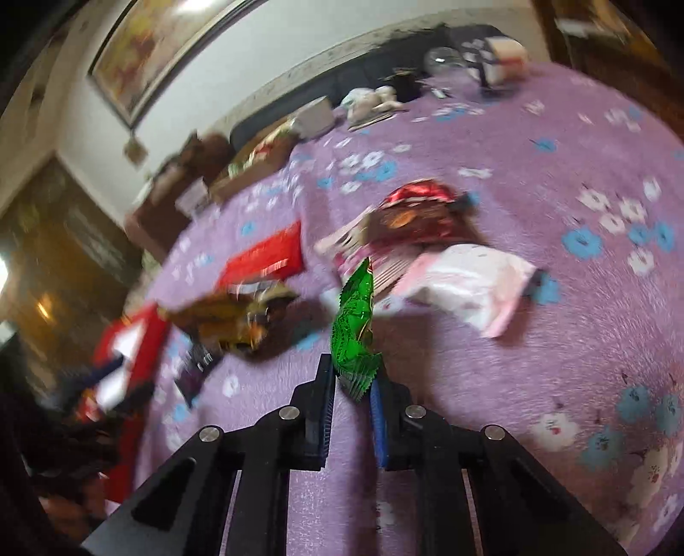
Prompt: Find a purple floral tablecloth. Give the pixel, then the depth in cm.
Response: (556, 171), 14.2 centimeters

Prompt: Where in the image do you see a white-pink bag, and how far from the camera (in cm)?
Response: (470, 287), 11.3 centimeters

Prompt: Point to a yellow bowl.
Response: I can't find the yellow bowl in this picture.

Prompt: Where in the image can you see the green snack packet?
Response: (353, 329)

